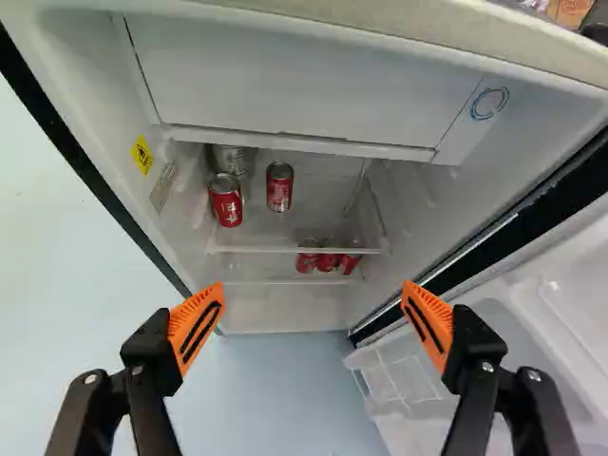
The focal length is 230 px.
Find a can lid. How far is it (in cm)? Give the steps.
Pixel: (222, 182)
Edge pixels: (209, 183), (237, 183)
Span in the image = 237 − 209 = 28 px
Real span ≈ 5.0 cm
Distance = focal length × real span ÷ span in the image = 230 × 5.0 ÷ 28 = 41.1 cm
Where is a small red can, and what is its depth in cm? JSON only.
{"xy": [307, 260], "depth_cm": 57.9}
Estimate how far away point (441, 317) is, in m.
0.133
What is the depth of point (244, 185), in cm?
48.2
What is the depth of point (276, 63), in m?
0.198
